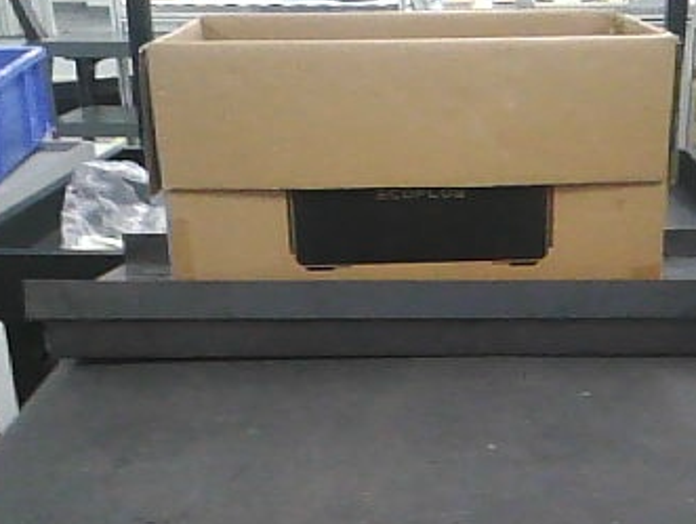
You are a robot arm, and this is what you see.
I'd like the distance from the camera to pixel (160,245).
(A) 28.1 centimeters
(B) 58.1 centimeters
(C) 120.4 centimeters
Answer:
C
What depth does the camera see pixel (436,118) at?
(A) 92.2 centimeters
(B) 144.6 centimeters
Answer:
A
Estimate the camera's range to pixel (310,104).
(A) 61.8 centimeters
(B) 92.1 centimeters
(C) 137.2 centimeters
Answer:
B
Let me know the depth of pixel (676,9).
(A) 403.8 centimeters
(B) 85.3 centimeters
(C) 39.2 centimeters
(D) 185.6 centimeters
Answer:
D
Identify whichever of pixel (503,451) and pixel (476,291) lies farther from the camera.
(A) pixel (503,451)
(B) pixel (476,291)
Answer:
B
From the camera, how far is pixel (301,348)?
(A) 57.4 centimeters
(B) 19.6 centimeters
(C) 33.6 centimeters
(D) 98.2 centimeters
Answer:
D
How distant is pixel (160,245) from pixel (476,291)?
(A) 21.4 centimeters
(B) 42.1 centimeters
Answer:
B
